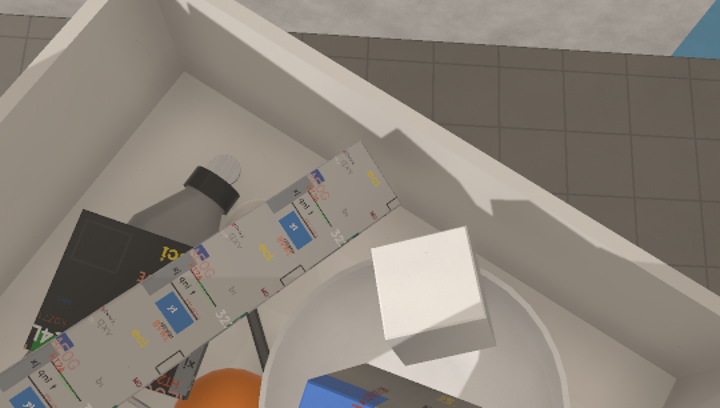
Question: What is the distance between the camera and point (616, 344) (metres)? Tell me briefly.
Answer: Depth: 0.477 meters.

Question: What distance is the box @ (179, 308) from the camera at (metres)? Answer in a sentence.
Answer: It's 0.343 meters away.

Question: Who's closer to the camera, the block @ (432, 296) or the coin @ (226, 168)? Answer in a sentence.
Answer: The block sits closer.

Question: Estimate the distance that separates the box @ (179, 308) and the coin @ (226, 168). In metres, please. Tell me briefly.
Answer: Straight line: 0.174 meters.

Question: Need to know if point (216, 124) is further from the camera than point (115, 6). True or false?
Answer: true

